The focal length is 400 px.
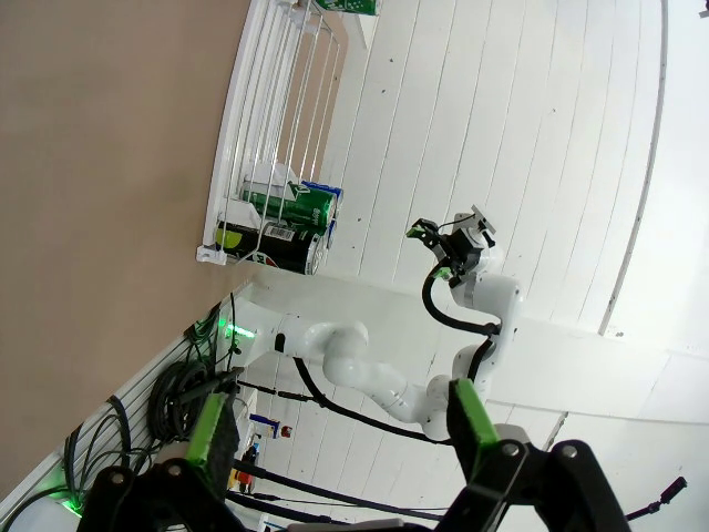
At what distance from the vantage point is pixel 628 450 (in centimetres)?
232.7

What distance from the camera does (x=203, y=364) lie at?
879mm

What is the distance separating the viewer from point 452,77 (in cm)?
190.7

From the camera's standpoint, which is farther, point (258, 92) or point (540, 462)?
point (258, 92)

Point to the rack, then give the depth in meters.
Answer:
(239,144), 0.507 meters

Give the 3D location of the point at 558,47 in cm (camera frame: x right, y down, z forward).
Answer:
(114.5, -124.1, 178.7)

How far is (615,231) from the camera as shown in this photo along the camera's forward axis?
201.1cm

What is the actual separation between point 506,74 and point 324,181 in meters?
1.16

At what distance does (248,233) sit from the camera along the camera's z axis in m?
0.49

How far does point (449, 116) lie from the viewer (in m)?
1.96

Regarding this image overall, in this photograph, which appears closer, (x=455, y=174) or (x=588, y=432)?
(x=455, y=174)

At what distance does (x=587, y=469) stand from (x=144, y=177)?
0.38 meters

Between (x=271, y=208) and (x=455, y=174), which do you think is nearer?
(x=271, y=208)

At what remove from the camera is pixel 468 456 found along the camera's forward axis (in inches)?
5.04

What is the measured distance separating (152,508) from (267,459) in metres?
2.87

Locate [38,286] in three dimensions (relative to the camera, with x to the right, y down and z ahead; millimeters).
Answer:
(-220, 11, 220)

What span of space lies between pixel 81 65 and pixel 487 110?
207.1 centimetres

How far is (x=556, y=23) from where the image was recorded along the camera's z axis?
68.85 inches
